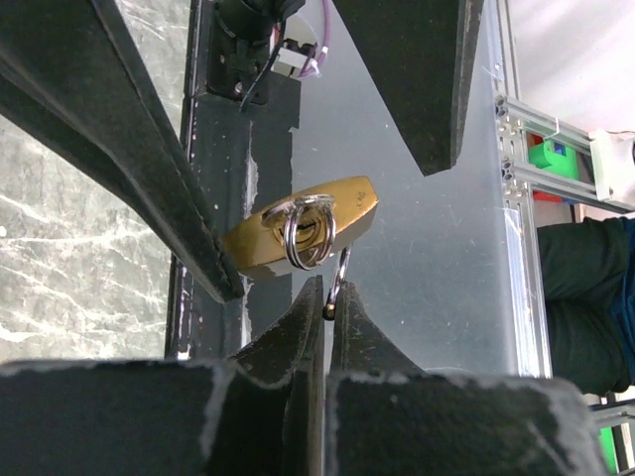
What's the distance to the brass padlock from the camera position? (in cm) Round it. Digits only. 9
If you measured the brass padlock with a tape, what would you get along its longest side? (in cm) Round it. Digits only. 3
